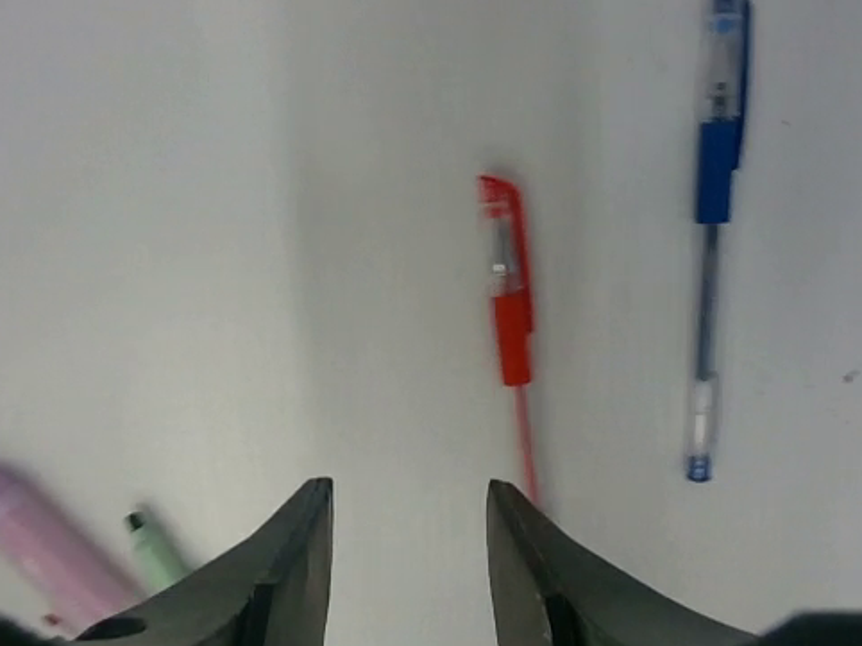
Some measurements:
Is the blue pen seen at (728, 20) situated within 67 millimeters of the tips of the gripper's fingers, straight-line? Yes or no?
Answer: no
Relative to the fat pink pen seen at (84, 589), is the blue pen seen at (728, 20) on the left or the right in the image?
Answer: right
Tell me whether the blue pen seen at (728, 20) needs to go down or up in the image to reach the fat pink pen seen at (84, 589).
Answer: down
